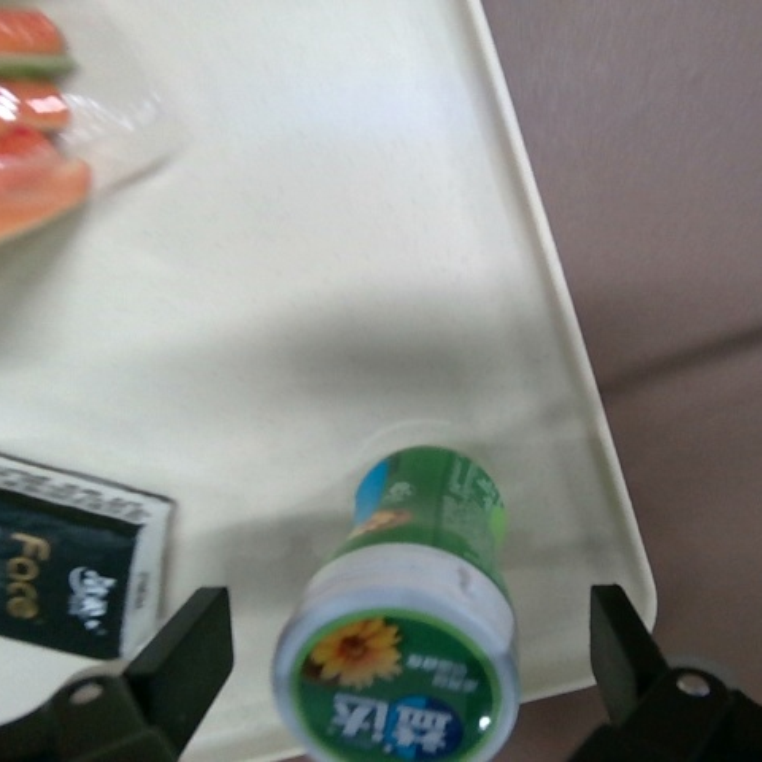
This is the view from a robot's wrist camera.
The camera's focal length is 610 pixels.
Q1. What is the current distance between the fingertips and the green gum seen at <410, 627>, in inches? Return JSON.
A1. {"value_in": 1.2}

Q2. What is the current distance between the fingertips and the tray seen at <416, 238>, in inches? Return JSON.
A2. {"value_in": 4.0}

